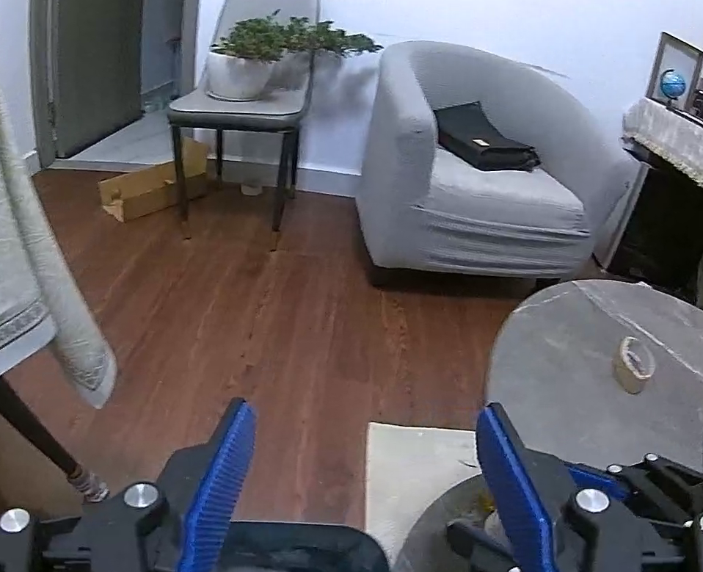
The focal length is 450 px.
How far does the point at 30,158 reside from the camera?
168.7 cm

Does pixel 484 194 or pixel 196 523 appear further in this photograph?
pixel 484 194

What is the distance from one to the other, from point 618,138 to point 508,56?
58.2cm

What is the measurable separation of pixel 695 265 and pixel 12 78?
3072 millimetres

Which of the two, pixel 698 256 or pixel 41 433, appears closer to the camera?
pixel 41 433

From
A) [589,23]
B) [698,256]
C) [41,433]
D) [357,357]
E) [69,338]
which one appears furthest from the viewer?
[698,256]

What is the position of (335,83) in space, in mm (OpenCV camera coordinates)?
(-61, -750, 1553)

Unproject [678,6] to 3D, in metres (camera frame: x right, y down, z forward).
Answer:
(1.293, -1.126, 1.178)

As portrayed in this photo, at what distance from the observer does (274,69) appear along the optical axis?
141.0 centimetres

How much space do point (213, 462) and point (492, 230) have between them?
112.6 cm

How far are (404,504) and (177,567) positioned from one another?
2.587 feet

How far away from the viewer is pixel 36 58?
148.8cm

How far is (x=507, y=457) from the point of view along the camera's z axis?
9.7 centimetres

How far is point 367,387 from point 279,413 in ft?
0.685

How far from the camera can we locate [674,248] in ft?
4.881

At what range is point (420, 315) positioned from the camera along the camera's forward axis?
48.41 inches

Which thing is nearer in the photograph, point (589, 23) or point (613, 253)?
point (589, 23)

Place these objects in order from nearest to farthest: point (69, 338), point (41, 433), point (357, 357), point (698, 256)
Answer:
point (69, 338) → point (41, 433) → point (357, 357) → point (698, 256)

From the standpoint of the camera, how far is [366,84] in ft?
5.082

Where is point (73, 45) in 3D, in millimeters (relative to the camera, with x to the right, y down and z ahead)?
(-1376, -1186, 1672)

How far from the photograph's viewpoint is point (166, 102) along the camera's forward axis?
2.771 m

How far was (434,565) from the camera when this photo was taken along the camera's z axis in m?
0.546

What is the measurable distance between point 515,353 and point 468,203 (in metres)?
0.796
